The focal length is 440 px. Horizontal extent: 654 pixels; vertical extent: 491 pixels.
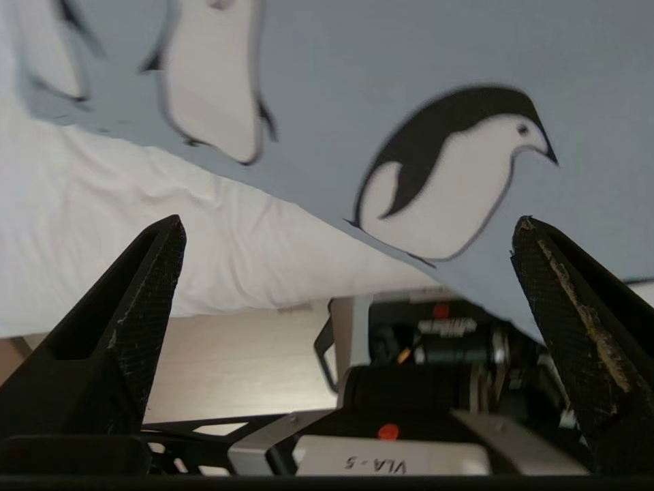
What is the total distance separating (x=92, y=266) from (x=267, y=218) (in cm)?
25.0

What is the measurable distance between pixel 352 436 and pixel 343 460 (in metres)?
0.027

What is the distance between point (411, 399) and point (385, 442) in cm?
8.1

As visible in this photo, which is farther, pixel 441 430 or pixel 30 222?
pixel 30 222

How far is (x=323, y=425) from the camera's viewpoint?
1.583 ft

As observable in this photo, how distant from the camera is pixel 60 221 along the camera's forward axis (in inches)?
19.39

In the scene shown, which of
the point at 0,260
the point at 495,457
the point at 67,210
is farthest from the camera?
the point at 0,260

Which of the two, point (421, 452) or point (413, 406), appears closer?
point (421, 452)

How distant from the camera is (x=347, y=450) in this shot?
443mm

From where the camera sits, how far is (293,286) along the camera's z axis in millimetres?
443

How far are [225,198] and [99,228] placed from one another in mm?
175

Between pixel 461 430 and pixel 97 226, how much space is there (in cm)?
43.6

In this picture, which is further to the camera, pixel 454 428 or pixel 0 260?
pixel 0 260

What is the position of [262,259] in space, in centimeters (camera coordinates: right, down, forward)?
(-6.4, 1.4, 43.1)

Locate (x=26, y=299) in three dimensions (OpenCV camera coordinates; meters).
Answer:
(-0.417, 0.075, 0.590)

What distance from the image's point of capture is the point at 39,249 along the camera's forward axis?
529 mm

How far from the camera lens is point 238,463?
1.641ft

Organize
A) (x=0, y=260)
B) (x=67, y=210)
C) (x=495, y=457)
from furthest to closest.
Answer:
(x=0, y=260)
(x=67, y=210)
(x=495, y=457)

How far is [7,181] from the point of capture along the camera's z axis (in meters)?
0.496

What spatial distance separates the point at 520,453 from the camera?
0.379m

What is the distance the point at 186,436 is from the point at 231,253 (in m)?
0.277

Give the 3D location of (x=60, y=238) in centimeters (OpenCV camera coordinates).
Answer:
(-31.7, -0.9, 50.7)

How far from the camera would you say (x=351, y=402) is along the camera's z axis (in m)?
0.530
